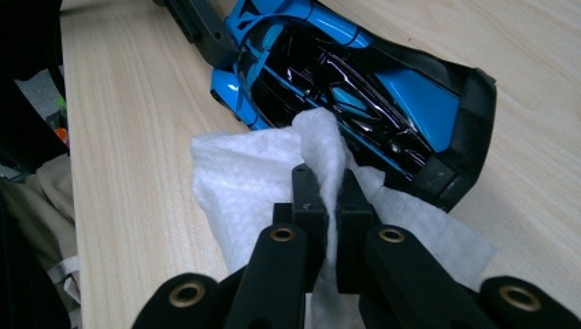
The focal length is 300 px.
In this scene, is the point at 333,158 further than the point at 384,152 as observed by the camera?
No

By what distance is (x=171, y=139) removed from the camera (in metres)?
0.17

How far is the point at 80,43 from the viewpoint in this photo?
24.9cm

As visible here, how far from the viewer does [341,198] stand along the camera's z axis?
7.5cm

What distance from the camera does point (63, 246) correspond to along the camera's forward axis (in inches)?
9.39

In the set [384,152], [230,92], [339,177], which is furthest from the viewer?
[230,92]

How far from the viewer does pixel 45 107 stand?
1.22m

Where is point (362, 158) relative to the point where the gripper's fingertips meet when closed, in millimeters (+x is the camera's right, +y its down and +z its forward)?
(19, -9, 4)

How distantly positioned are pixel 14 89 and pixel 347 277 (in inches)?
18.87

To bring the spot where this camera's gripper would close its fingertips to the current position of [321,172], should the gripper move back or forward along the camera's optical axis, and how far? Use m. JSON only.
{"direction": "back", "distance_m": 0.029}

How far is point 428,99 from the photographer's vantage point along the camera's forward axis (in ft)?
0.36

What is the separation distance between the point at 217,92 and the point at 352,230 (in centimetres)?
12.2

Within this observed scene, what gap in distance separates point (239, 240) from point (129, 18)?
0.844 ft

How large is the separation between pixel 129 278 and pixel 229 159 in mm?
88

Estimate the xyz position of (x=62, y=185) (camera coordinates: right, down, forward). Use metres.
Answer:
(-0.215, 0.020, 0.279)

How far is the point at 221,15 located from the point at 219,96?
0.337ft

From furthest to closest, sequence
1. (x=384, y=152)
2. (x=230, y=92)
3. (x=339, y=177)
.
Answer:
1. (x=230, y=92)
2. (x=384, y=152)
3. (x=339, y=177)

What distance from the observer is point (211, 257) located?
134 millimetres

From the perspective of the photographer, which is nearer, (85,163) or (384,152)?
(384,152)

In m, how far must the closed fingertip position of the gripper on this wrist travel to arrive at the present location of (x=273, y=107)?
0.05

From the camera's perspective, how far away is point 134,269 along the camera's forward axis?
0.14m

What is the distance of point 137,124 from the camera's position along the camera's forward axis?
0.19 m

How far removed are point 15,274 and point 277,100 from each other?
21.6 cm

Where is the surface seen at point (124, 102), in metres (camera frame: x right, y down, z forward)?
(-0.112, -0.042, 0.200)

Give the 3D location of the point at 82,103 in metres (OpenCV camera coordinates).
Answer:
(-0.145, -0.043, 0.207)

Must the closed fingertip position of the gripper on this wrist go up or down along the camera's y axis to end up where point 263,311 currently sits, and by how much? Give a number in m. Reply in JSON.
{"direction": "down", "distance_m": 0.017}

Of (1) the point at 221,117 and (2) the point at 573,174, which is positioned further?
(1) the point at 221,117
